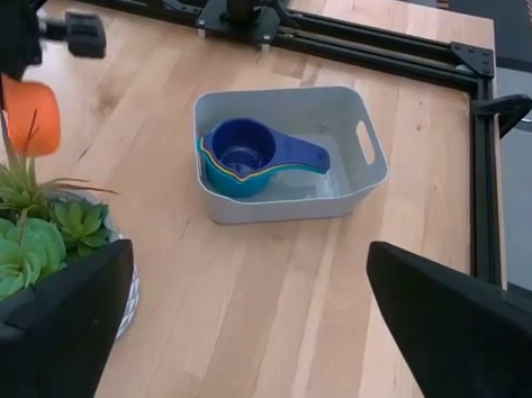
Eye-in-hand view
After exchanging the two side halves of this picture, would the right half contain the part of the basket at (349, 117)? no
If a pan meant to centre the basket at (349, 117) went the wrong way, which edge of the view would the basket at (349, 117) drift toward, left or right? right
